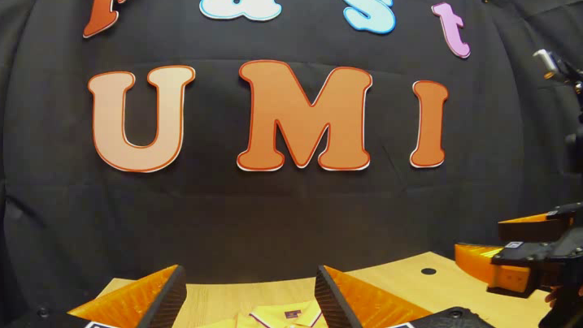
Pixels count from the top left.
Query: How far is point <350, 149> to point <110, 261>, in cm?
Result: 81.2 centimeters
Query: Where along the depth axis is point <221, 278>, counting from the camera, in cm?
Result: 69.1 centimeters
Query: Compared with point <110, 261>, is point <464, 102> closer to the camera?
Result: no
